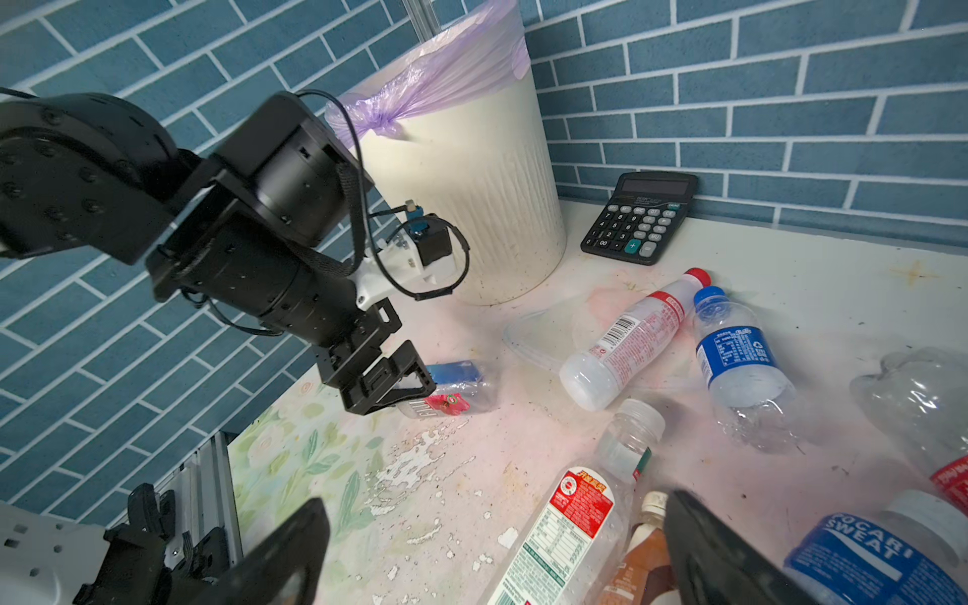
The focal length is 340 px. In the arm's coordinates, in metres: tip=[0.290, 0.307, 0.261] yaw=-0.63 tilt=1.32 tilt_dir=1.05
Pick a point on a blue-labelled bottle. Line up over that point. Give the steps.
Blue-labelled bottle: at (754, 394)
Spot straight below the gripper: below the picture
Offset right in the picture ~ 0.146 m
Offset up in the picture ~ 0.120 m
Picture right, in the arm's axes = (cos(yaw), sin(yaw)) = (cos(-0.63), sin(-0.63)) = (0.808, -0.589)
Picture up, in the arm's axes = (-sin(yaw), cos(yaw)) = (0.589, 0.808)
Move = offset right * picture right + offset up * picture up = 0.146 * (0.808, -0.589) + 0.120 * (0.589, 0.808) = (0.189, 0.011) m
New position = tip + move = (0.290, 0.307) + (0.189, 0.011) = (0.479, 0.318) m
Length of the move = sqrt(0.189**2 + 0.011**2) = 0.189 m
Lined up before moving (within 0.02 m)? 0.189 >= 0.02, so no
